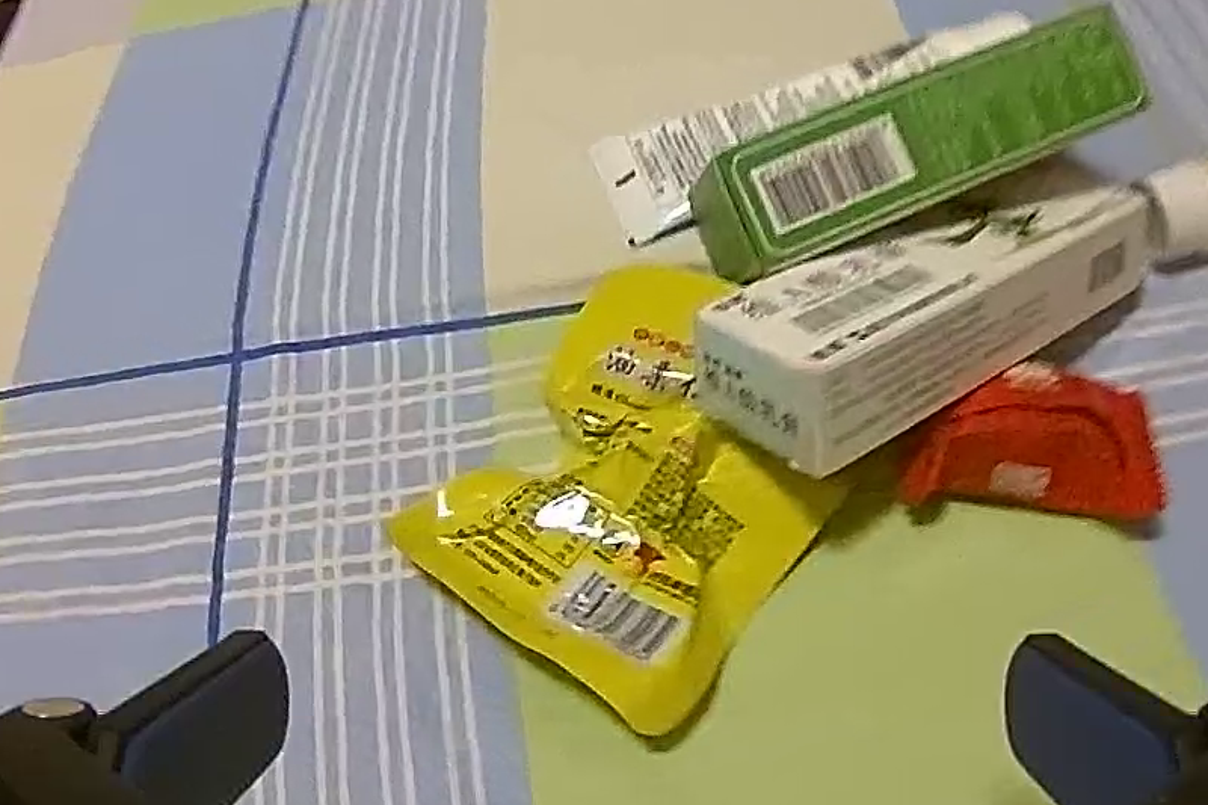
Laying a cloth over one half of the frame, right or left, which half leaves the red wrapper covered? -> right
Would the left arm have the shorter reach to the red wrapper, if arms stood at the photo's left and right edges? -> no
